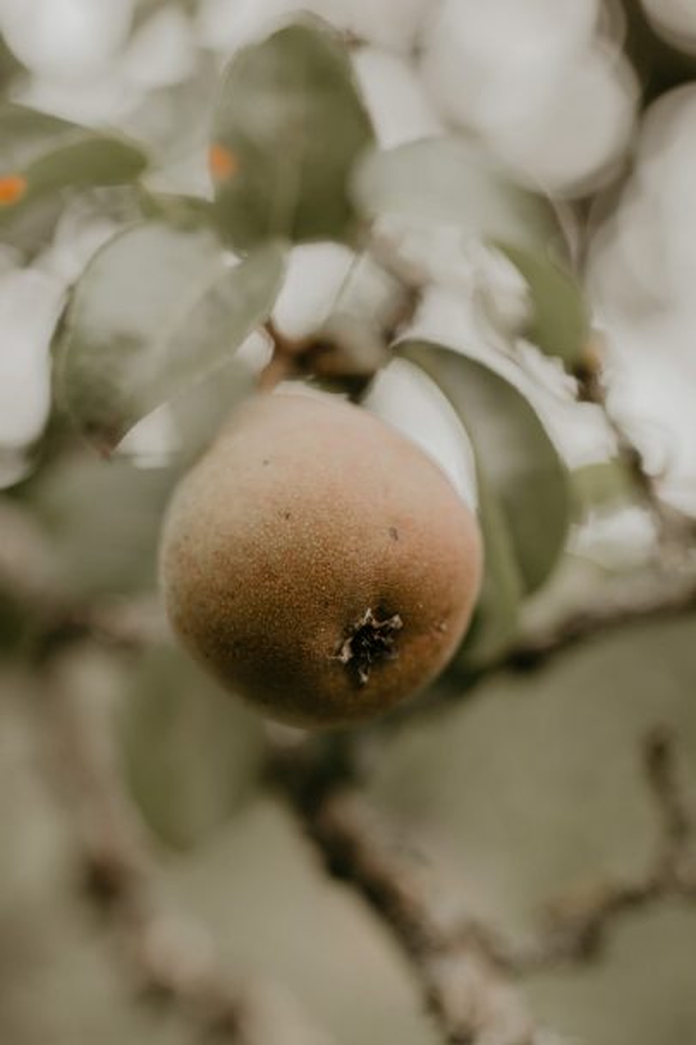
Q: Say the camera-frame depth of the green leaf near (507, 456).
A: About 361 millimeters from the camera.
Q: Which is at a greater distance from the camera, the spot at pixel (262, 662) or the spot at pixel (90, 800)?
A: The spot at pixel (90, 800).
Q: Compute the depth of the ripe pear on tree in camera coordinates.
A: Approximately 309 millimeters.
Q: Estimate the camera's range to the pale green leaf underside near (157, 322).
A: About 320 millimeters from the camera.
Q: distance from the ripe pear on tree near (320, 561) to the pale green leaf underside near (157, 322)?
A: It comes to 56 millimeters.
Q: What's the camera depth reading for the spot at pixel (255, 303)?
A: Estimated at 321 millimeters.
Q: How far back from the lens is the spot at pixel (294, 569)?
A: Depth: 308 millimeters.
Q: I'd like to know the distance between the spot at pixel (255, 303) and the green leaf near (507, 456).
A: About 72 millimeters.
